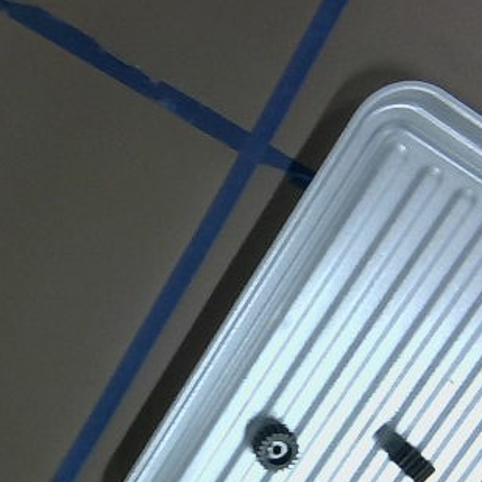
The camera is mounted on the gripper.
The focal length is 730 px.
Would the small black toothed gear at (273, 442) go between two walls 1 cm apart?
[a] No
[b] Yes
a
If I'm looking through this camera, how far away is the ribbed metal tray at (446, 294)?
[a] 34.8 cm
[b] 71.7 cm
a
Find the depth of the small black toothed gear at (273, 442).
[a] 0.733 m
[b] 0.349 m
b
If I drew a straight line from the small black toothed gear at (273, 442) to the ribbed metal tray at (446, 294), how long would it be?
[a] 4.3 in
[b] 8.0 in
a
